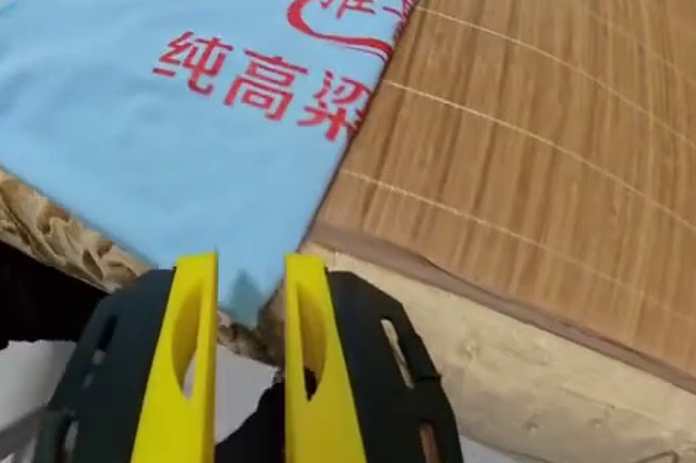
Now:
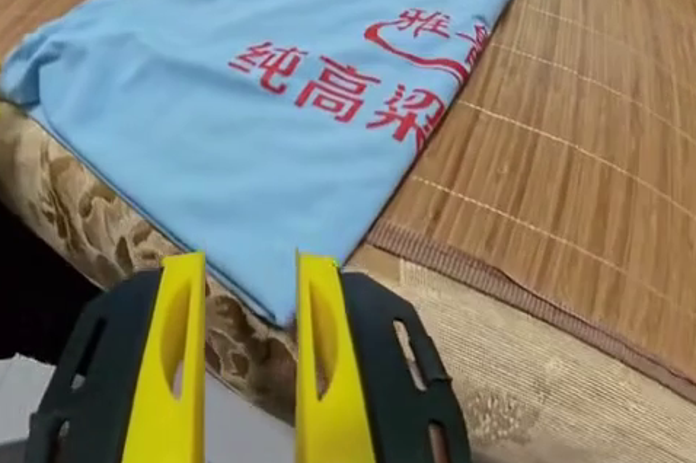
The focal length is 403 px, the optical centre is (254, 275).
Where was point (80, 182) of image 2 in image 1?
[33, 203]
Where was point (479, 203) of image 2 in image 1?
[405, 191]
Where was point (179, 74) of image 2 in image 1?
[106, 84]
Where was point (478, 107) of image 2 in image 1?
[403, 85]
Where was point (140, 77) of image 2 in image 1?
[67, 90]
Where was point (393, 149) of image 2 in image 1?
[325, 148]
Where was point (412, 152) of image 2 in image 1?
[342, 147]
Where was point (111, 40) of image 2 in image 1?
[29, 52]
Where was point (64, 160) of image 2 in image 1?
[12, 183]
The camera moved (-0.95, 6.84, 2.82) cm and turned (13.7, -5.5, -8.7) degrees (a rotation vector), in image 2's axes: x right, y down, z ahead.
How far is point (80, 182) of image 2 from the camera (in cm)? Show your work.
Same point in image 1: (33, 203)
Lens distortion: too large to triangulate
Estimated depth ≈ 31.6 cm
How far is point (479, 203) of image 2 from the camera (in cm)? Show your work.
Same point in image 1: (405, 191)
Lens distortion: too large to triangulate
Estimated depth ≈ 23.1 cm
